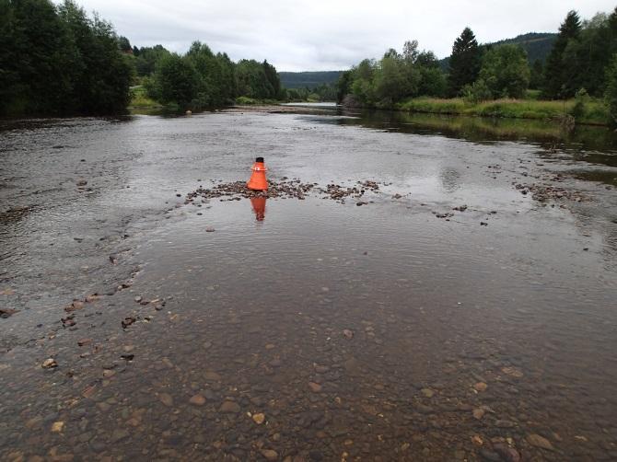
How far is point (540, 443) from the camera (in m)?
4.746
